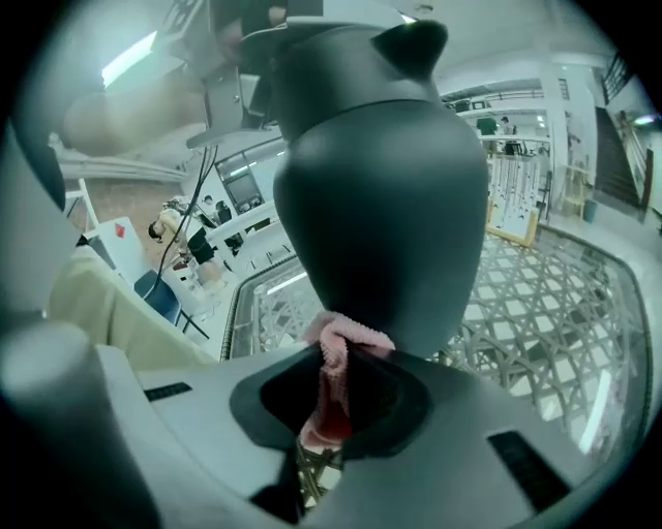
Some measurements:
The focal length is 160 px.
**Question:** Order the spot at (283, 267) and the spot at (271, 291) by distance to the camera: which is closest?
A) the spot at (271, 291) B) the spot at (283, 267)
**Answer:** A

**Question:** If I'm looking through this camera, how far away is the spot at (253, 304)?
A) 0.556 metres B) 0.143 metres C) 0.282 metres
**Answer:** C

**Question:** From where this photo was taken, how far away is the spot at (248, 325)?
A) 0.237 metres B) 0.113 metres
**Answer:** A

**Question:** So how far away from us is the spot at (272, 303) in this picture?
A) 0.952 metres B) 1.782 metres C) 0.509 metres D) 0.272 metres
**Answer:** D

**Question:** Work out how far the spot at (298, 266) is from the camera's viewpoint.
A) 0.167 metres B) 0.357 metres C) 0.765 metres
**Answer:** B

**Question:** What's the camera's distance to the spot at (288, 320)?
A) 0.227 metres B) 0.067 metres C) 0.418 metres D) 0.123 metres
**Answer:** A

